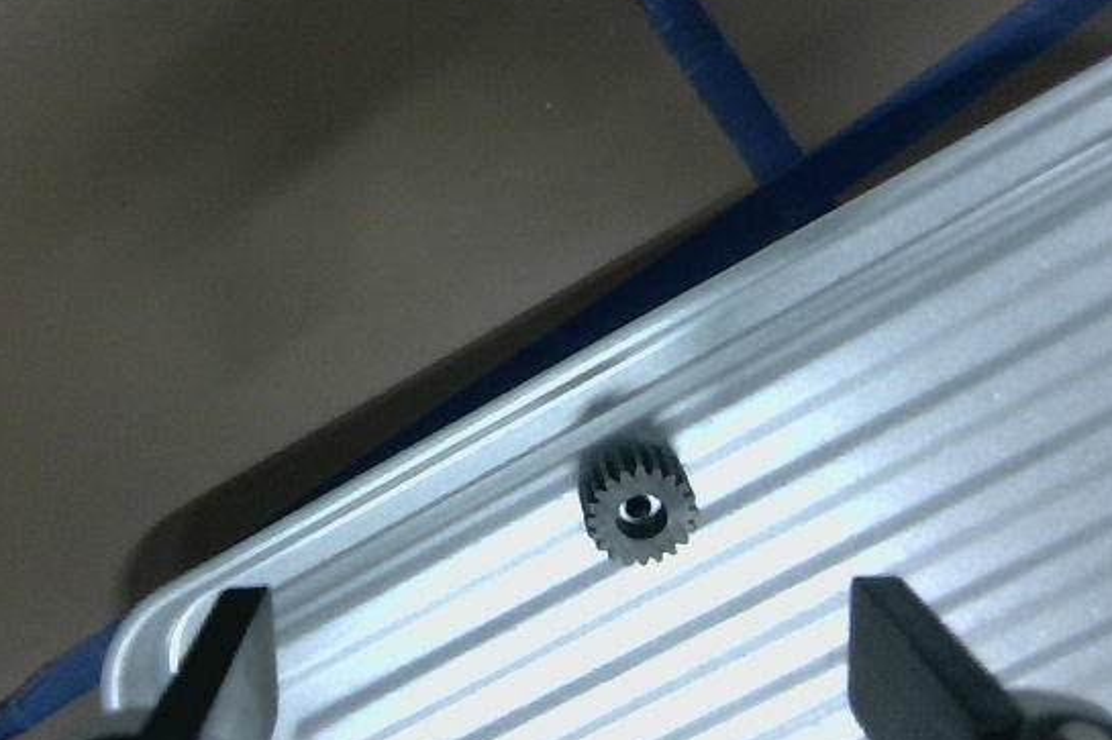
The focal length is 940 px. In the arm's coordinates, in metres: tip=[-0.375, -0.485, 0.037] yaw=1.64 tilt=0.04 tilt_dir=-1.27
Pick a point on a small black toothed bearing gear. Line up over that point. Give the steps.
Small black toothed bearing gear: pixel (637, 498)
Going straight down, the gripper lands at: (553, 536)
Error right in the picture ≈ 0.016 m
Error up in the picture ≈ 0.011 m
Picture right, in the arm's axes = (cos(yaw), sin(yaw)) = (cos(1.64), sin(1.64)) = (-0.069, 0.998)
Picture up, in the arm's axes = (-sin(yaw), cos(yaw)) = (-0.998, -0.069)
Move = error right · picture right + error up · picture up = 0.016 · (-0.069, 0.998) + 0.011 · (-0.998, -0.069) = (-0.012, 0.015) m
New position = tip + move = (-0.375, -0.485) + (-0.012, 0.015) = (-0.387, -0.470) m
Distance to move = √((-0.012)² + 0.015²) = 0.019 m
Lined up already (within 0.02 m)? 0.019 < 0.02, so yes
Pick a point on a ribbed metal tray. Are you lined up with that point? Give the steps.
Ribbed metal tray: pixel (896, 394)
Going straight down, the gripper lands at: (553, 536)
Error right in the picture ≈ 0.067 m
Error up in the picture ≈ 0.029 m
Picture right, in the arm's axes = (cos(yaw), sin(yaw)) = (cos(1.64), sin(1.64)) = (-0.069, 0.998)
Picture up, in the arm's axes = (-sin(yaw), cos(yaw)) = (-0.998, -0.069)
Move = error right · picture right + error up · picture up = 0.067 · (-0.069, 0.998) + 0.029 · (-0.998, -0.069) = (-0.034, 0.065) m
New position = tip + move = (-0.375, -0.485) + (-0.034, 0.065) = (-0.409, -0.420) m
Distance to move = √((-0.034)² + 0.065²) = 0.073 m
Lined up (within 0.02 m)? 0.073 ≥ 0.02, so no
